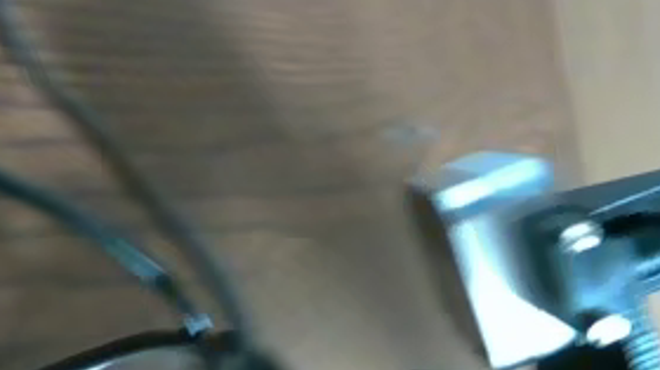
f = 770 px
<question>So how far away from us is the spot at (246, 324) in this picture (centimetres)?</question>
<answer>The spot at (246, 324) sits 31.8 centimetres from the camera.</answer>
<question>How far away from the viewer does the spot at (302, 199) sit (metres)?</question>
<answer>The spot at (302, 199) lies at roughly 0.376 metres from the camera.</answer>
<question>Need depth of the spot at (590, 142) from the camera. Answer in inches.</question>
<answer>The camera sees the spot at (590, 142) at a depth of 37.7 inches.</answer>
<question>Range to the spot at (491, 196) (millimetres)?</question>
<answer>The camera sees the spot at (491, 196) at a depth of 152 millimetres.</answer>
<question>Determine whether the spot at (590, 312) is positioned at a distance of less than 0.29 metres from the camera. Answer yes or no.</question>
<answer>yes</answer>
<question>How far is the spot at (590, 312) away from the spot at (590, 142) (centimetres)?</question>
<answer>In the real scene, the spot at (590, 312) and the spot at (590, 142) are separated by 85.0 centimetres, point to point.</answer>
